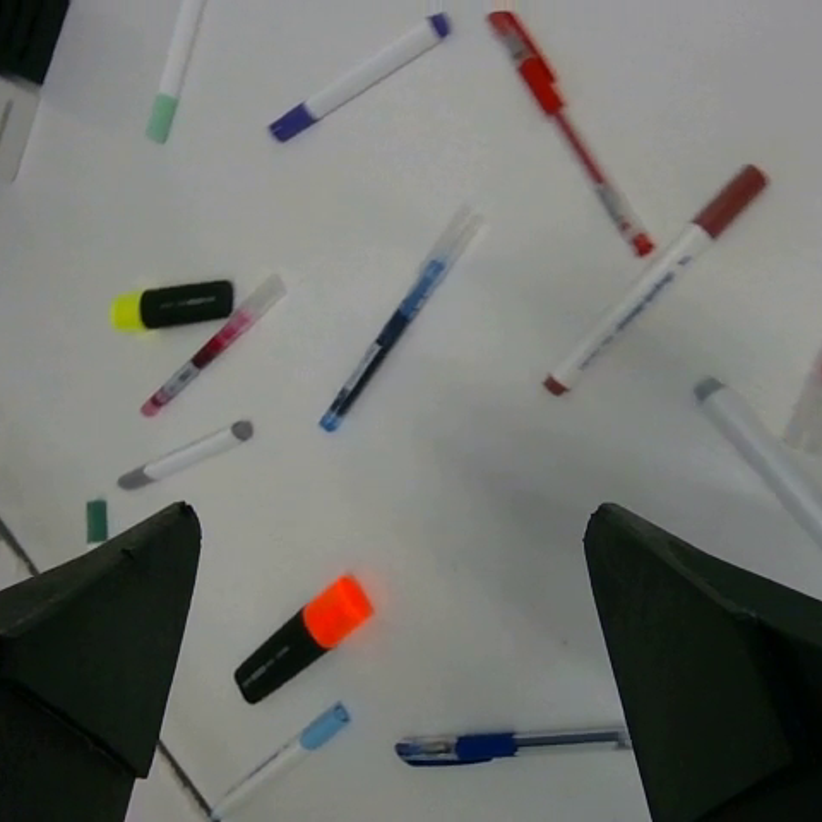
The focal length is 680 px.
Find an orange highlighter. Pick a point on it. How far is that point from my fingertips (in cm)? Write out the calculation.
Where the fingertips would meet: pixel (391, 517), depth ≈ 14.9 cm
Orange highlighter: pixel (341, 608), depth ≈ 35.4 cm
Forward = object depth - fingertip depth = 35.4 - 14.9 = 20.5 cm
Right of the fingertips ≈ -3.0 cm
Down from the fingertips ≈ 7.8 cm
Total distance = √(forward² + right² + down²) = √(20.5² + (-3.0)² + 7.8²) = 22.1 cm
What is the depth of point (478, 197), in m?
0.34
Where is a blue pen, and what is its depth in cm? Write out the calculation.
Pixel: (463, 230)
Edges: (329, 431), (472, 213)
Span in the image = √((472 - 329)² + (431 - 213)²) = 261 px
Physical span ≈ 13.8 cm
Depth = focal length · physical span / span in the image = 680 · 13.8 / 261 = 36.0 cm
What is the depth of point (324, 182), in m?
0.39
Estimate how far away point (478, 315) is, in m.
0.34
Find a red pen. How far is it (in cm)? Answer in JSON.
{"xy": [535, 69], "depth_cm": 31.7}
